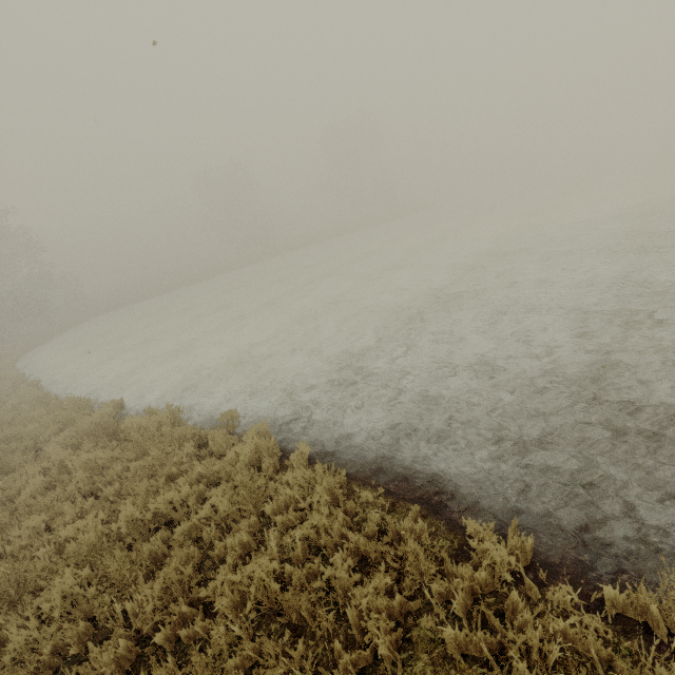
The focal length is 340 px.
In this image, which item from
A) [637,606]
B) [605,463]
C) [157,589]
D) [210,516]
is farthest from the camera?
[210,516]

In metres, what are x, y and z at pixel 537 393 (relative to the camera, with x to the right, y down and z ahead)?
(3.41, 0.96, 5.75)

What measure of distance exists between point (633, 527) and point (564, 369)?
3183 mm

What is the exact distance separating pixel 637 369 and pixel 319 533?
573 centimetres

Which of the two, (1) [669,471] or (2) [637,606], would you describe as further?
(1) [669,471]

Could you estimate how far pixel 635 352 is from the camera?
602 cm

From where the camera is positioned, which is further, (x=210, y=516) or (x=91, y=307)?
(x=91, y=307)

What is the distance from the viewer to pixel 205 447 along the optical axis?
7.01m

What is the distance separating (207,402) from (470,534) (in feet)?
25.1

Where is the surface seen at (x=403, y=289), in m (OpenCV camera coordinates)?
(2.78, -2.02, 14.21)

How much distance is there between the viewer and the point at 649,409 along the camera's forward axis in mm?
4797

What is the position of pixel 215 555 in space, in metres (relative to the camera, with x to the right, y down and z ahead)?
(-1.59, 2.84, 4.39)

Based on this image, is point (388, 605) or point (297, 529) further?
point (297, 529)

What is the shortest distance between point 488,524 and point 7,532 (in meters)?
7.36

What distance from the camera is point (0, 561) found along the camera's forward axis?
511 centimetres

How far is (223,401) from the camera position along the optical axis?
912 cm

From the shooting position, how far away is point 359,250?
3036 centimetres

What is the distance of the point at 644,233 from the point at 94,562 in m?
16.9

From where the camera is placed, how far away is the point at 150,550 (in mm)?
4477

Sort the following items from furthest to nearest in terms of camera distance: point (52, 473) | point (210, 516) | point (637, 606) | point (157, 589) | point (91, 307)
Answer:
point (91, 307)
point (52, 473)
point (210, 516)
point (157, 589)
point (637, 606)
